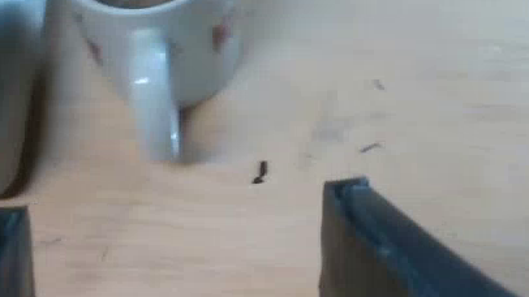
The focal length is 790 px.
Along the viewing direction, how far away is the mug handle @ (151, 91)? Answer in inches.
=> Roughly 13in.
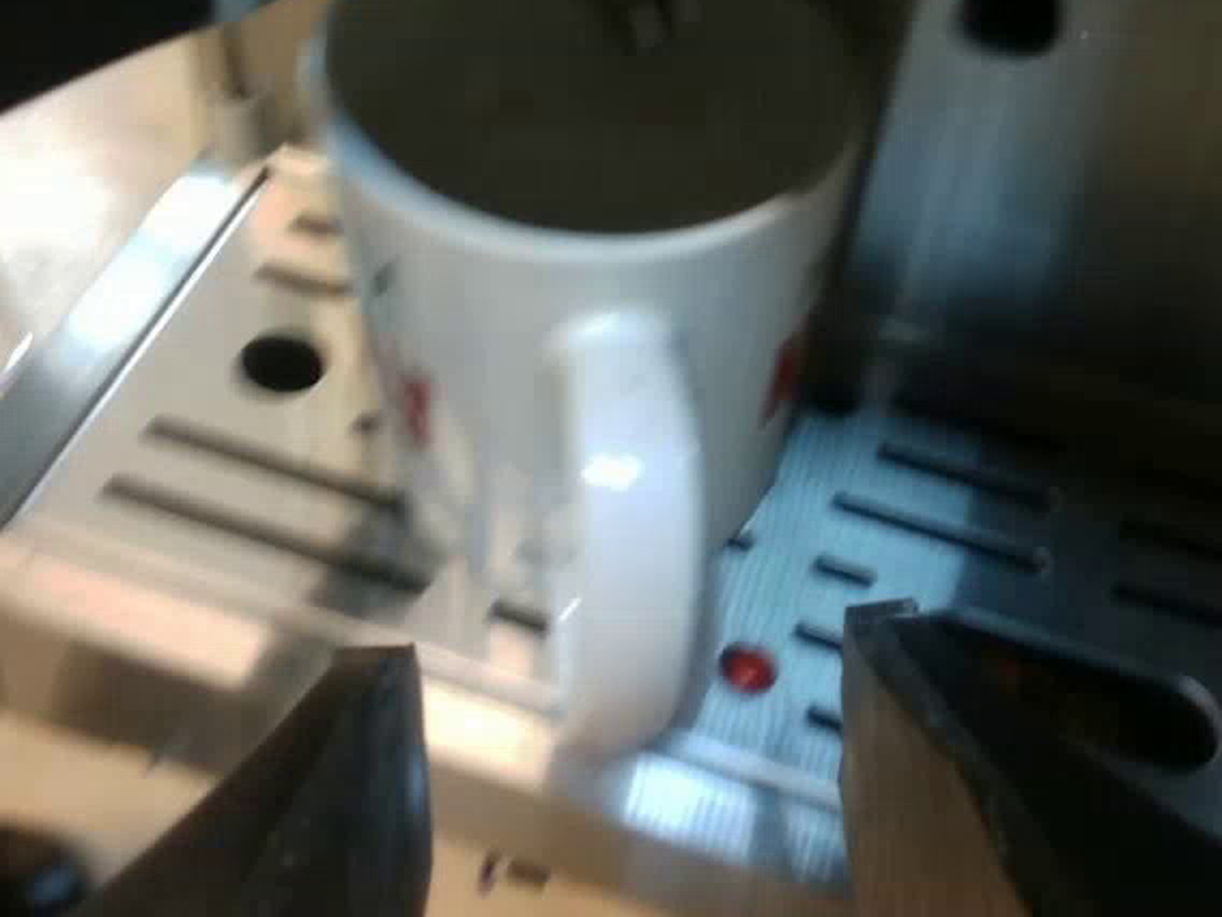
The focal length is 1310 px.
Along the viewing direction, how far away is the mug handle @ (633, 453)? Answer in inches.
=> Roughly 7in.
